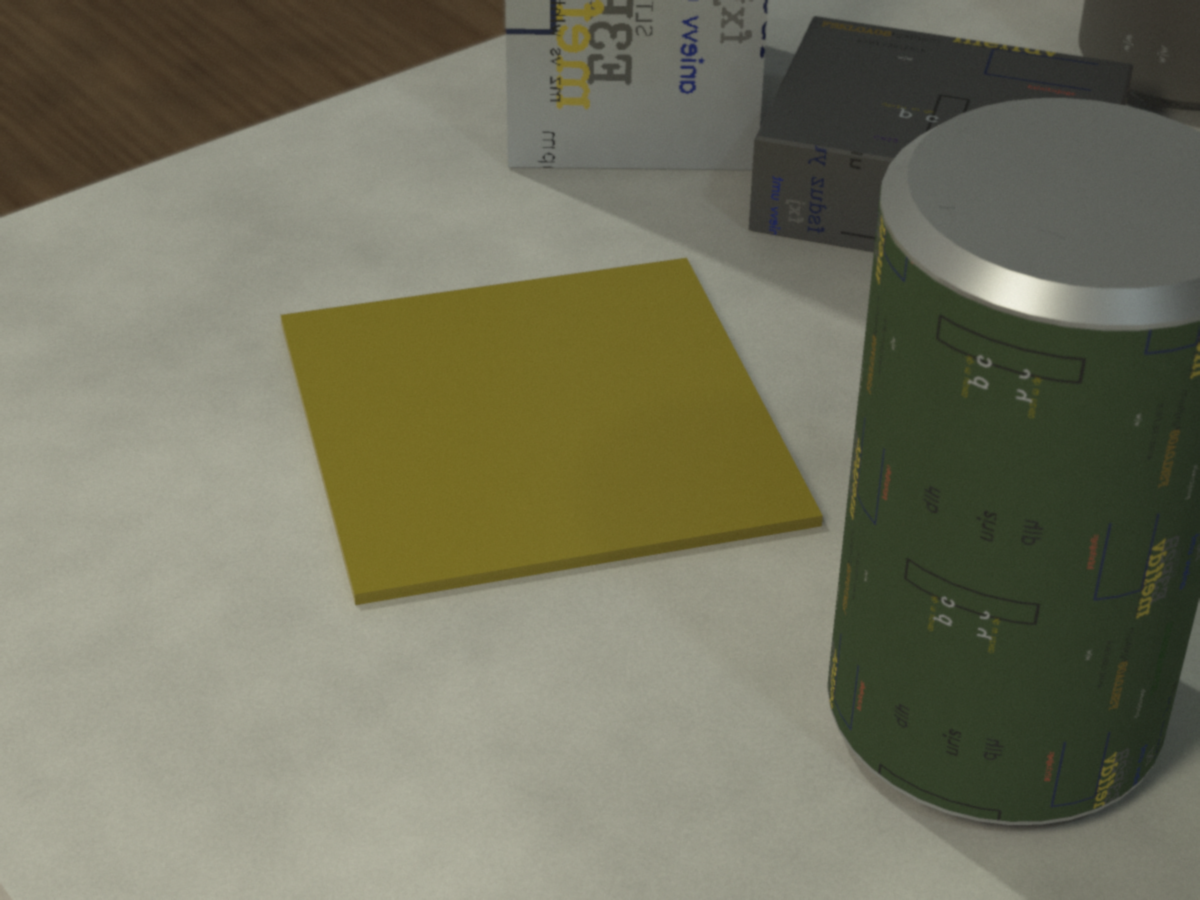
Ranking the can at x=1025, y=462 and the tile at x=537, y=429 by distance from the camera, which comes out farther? The tile, it's more distant.
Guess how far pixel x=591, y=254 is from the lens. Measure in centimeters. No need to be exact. Somewhere near 56 cm.
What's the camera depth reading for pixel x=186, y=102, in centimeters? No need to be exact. About 189 cm from the camera.
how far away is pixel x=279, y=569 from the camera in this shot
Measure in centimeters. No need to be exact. I'd estimate 47 cm.
